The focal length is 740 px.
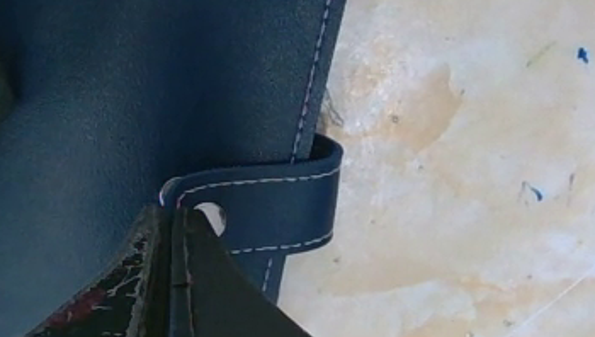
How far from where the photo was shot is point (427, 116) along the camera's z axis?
0.177 metres

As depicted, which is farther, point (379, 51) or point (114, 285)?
point (379, 51)

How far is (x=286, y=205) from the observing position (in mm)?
158

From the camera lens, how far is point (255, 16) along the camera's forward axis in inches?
5.76

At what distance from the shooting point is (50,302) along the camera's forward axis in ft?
0.543

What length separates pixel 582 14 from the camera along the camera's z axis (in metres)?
0.173

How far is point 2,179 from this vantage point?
15.5 cm

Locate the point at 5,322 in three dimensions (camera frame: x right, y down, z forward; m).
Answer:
(-0.069, 0.036, 0.168)

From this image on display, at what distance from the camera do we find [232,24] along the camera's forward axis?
14.6 centimetres

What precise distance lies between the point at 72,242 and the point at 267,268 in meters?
0.044

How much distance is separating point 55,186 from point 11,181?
10 millimetres

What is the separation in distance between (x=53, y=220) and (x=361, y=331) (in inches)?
3.30

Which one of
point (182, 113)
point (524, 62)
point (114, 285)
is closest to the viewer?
point (114, 285)

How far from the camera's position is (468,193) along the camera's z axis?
18.5cm

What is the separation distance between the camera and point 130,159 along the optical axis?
0.154 meters

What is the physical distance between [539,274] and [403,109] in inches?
2.24

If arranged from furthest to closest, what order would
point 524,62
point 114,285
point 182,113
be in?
point 524,62, point 182,113, point 114,285

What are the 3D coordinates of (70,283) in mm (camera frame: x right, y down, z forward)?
(-52, 26, 164)

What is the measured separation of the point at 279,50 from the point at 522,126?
2.59 inches

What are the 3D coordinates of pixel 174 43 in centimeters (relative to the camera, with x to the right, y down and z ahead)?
(-2.5, -2.5, 14.7)

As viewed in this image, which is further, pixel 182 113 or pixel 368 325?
pixel 368 325

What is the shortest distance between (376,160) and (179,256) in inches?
2.99

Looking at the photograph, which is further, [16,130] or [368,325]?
[368,325]
